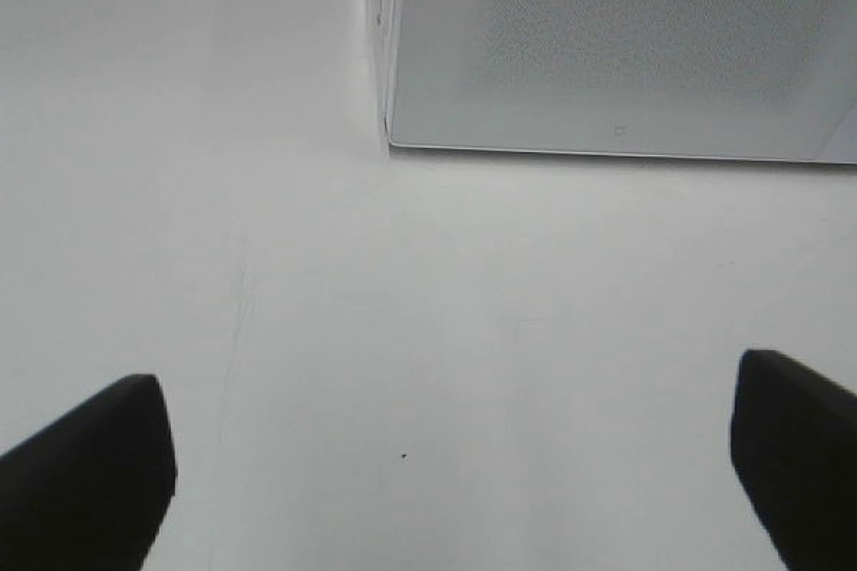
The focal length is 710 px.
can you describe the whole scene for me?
a mostly bare, pale surface with a few faint scratches and a small dark speck fills the view. at the top right there's part of a grey, flat-fronted object with a fine textured panel and a thin rim. two dark gripper fingers poke in from the lower left and lower right corners.
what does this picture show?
it shows two dark gripper fingers over a plain whitish surface, with part of a grey panel-like object at the top right.
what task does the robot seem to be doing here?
not clear, gripper is open and empty
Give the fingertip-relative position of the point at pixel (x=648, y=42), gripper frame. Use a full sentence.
To bring the fingertips to the point at pixel (x=648, y=42), the gripper must move 0.119 meters right, 0.032 meters up and 0.335 meters forward.
